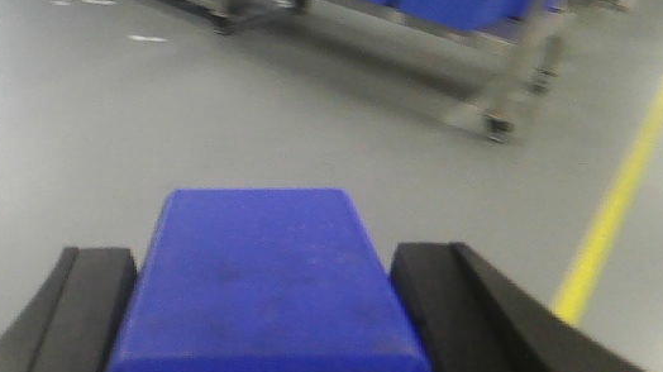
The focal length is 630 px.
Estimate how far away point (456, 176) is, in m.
2.118
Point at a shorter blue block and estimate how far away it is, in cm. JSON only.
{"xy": [266, 330], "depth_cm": 8.9}
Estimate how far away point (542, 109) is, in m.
2.670
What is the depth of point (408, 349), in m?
0.085
